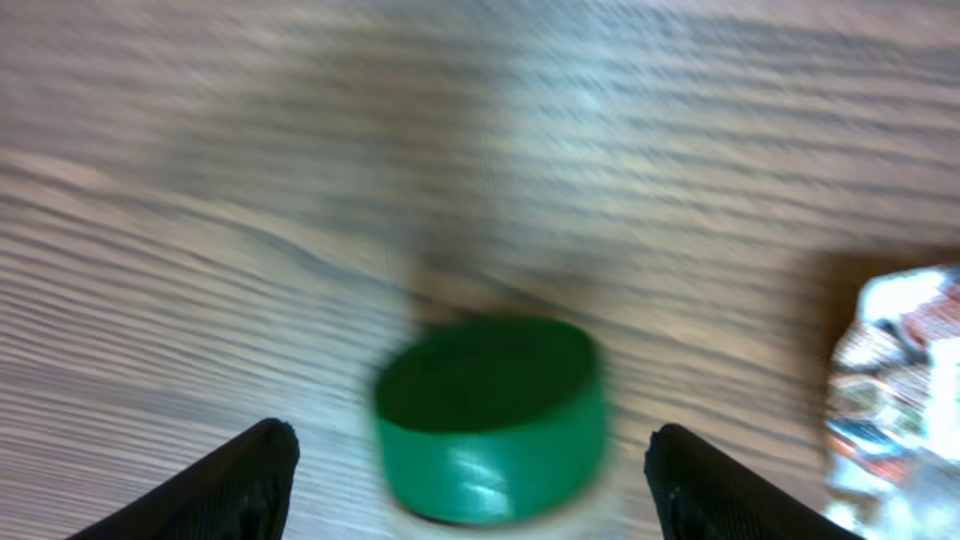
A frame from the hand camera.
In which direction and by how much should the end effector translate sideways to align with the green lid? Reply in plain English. Probably 0.012 metres right.
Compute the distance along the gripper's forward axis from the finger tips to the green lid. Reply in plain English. About 0.019 metres along the axis.
